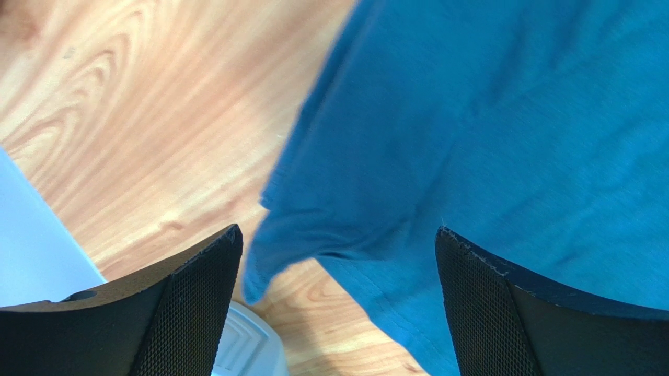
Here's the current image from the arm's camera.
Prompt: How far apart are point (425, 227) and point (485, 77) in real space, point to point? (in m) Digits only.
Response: 0.08

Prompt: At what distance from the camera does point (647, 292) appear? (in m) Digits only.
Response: 0.17

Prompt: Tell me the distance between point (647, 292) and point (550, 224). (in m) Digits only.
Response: 0.06

